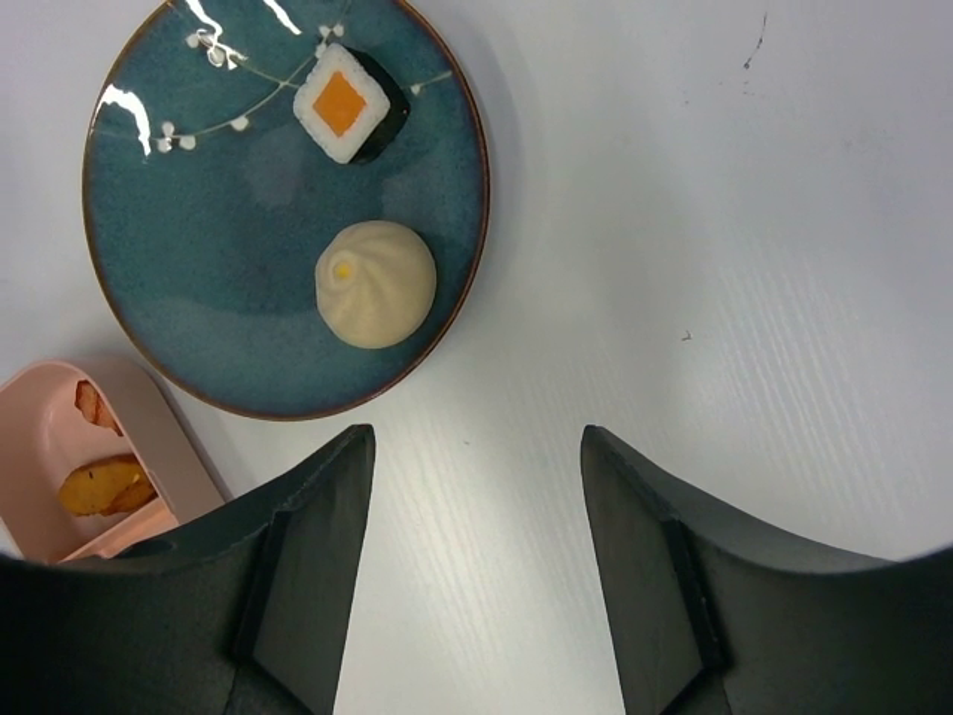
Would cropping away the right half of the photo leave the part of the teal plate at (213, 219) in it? yes
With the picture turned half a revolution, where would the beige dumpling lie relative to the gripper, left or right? right
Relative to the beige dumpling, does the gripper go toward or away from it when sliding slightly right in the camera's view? away from
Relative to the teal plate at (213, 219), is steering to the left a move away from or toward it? toward
